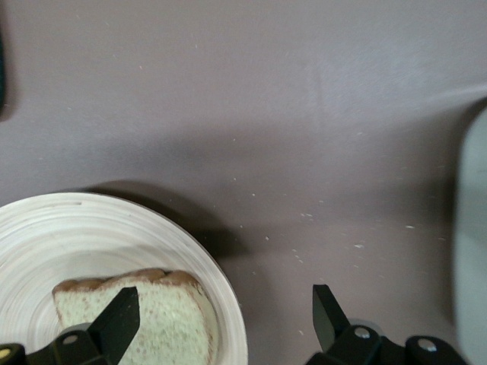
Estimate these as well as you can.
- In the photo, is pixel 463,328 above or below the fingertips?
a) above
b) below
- b
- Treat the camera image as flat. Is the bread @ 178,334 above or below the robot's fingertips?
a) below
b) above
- a
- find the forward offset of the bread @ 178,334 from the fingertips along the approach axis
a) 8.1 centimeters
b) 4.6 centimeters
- a
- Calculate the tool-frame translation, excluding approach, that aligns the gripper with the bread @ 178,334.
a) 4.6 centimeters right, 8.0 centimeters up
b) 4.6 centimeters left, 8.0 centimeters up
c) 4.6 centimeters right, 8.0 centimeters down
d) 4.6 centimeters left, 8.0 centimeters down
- d
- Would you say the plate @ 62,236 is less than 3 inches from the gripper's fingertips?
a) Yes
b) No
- b
